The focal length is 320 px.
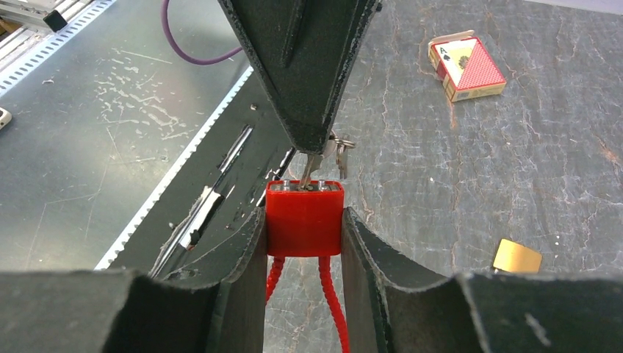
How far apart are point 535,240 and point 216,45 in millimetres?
498

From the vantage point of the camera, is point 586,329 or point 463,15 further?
point 463,15

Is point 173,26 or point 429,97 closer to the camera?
point 429,97

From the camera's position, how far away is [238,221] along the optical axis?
1.156 feet

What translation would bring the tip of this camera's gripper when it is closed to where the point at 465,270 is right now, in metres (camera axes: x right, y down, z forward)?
(0.153, 0.073, 0.157)

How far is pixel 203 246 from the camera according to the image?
34.1 centimetres

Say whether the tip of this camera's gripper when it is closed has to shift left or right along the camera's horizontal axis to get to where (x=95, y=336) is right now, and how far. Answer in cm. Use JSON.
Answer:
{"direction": "left", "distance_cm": 1.9}

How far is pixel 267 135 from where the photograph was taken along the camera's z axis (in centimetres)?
40.6

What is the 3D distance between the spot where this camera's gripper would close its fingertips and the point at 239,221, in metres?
0.219

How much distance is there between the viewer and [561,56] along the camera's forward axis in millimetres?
432

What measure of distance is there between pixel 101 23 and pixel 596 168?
76.2 centimetres

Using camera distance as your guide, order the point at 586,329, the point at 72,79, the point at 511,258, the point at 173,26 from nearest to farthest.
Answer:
the point at 586,329
the point at 511,258
the point at 72,79
the point at 173,26

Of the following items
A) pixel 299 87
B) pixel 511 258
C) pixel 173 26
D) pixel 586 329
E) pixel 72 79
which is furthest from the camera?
pixel 173 26

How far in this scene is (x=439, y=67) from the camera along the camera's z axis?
1.396ft

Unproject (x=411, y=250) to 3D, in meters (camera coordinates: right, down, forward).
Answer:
(0.103, 0.074, 0.321)

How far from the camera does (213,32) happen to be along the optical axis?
518 mm

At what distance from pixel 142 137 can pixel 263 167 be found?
6.93 inches

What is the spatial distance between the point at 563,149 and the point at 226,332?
43.3 centimetres

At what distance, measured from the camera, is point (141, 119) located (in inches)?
17.15

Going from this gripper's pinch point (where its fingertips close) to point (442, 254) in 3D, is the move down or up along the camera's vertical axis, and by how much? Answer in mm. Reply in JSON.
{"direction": "down", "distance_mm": 60}

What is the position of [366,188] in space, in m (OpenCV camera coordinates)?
(0.064, 0.012, 0.359)

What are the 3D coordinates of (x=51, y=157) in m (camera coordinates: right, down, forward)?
(-0.343, -0.026, 0.417)

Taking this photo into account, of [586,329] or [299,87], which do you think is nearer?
[586,329]

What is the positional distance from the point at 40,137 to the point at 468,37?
0.608 meters

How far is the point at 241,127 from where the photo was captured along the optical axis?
0.413 metres

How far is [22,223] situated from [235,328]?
17.35 inches

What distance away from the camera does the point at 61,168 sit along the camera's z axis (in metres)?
0.407
